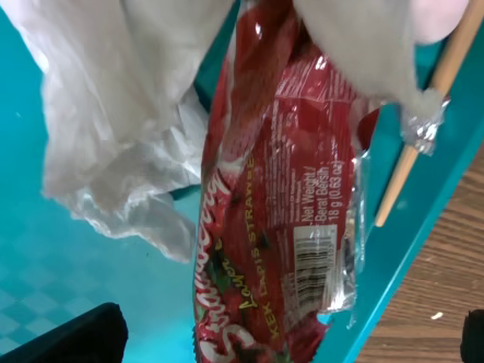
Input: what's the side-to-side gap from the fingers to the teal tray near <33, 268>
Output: Left by 0.11 meters
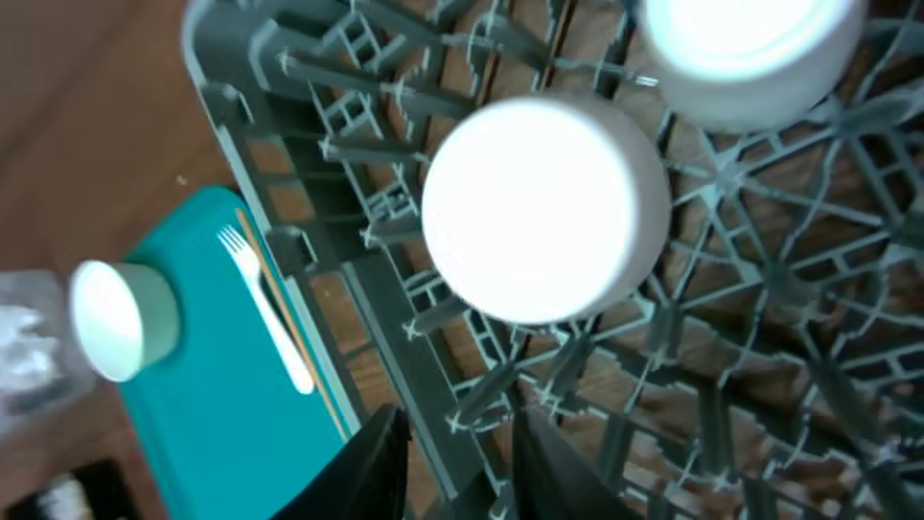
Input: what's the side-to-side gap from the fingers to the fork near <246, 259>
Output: Left by 0.19 meters
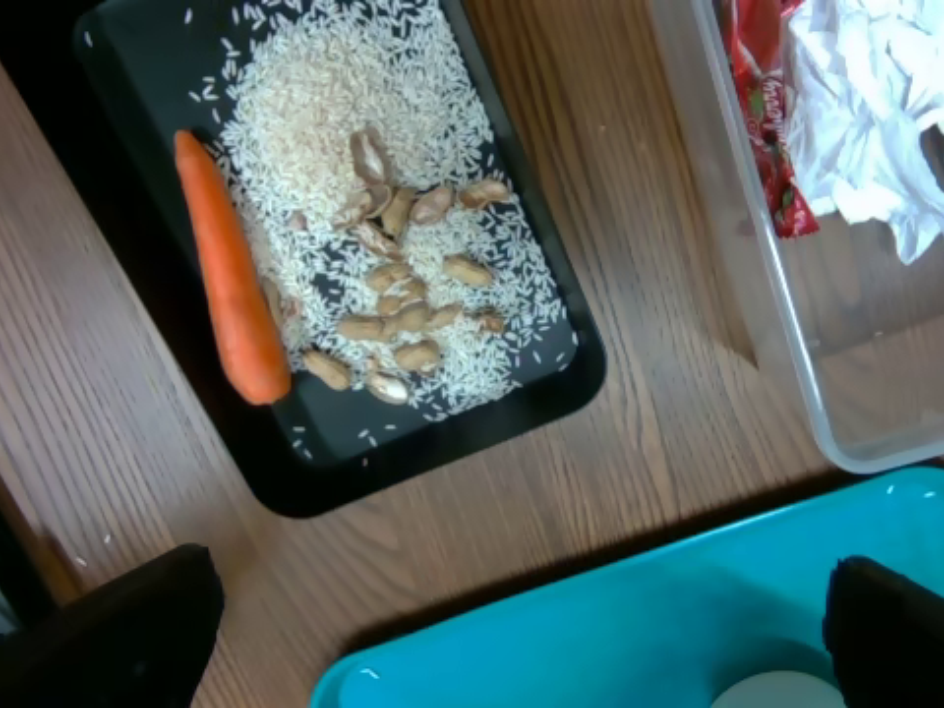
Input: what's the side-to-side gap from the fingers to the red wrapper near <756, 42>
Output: Right by 0.10 meters
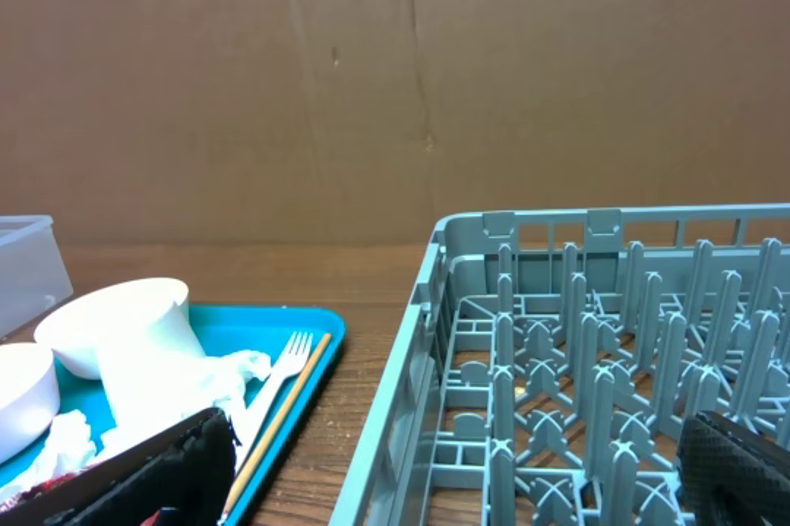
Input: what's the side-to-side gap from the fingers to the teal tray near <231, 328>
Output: Left by 0.23 meters
